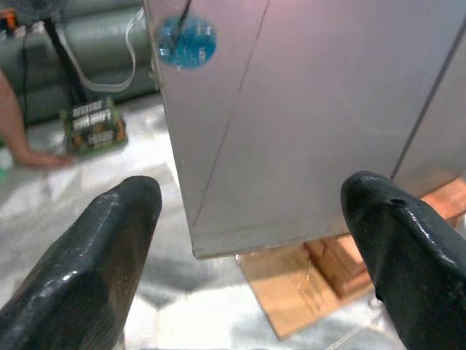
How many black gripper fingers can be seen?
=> There are two black gripper fingers.
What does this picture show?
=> Two dark gripper fingers reach toward a large grey panel with a blue round spot, with brown cardboard-like pieces and a pale floor below and a person's hand at the left.
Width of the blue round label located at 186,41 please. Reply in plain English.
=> The span of the blue round label located at 186,41 from edge to edge is 64 mm.
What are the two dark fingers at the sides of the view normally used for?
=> They are used for gripping and holding objects.
